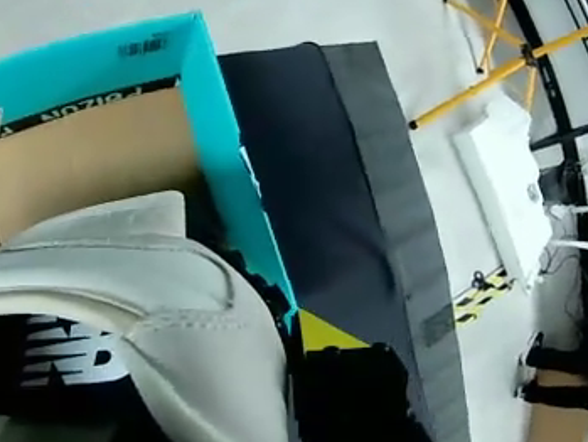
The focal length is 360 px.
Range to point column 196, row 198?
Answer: ~36.8 centimetres
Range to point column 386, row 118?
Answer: ~47.8 centimetres
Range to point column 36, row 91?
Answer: ~23.3 centimetres
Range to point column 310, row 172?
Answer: ~42.9 centimetres
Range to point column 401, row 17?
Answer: ~150.1 centimetres
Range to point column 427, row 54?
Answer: ~153.9 centimetres
